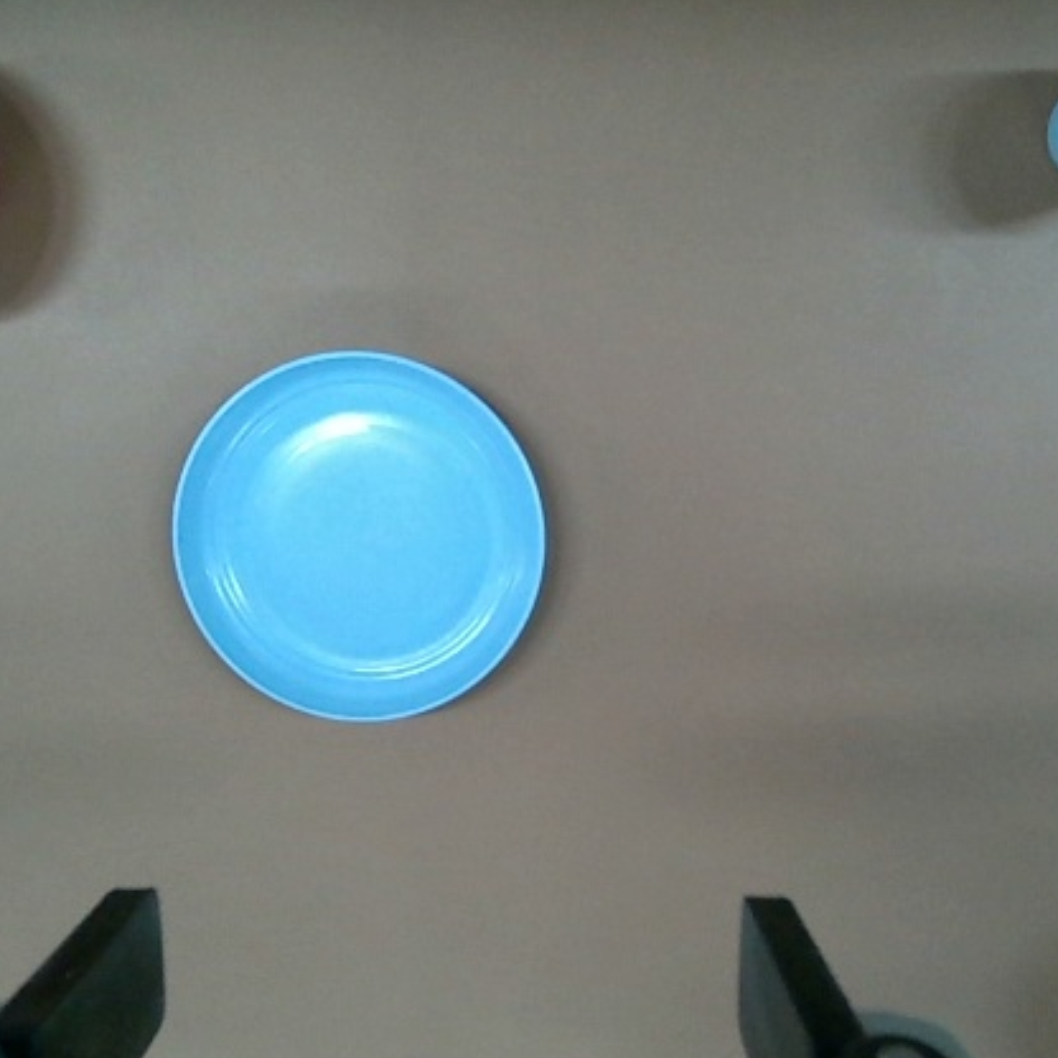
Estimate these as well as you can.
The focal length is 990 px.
**Can you tell me if the blue plate at <357, 507> is narrow enough for a gripper that opens to 4.7 inches?**
no

**Which way does the blue plate at <357, 507> need to move, left or right, to be horizontally centred in the photo?**
right

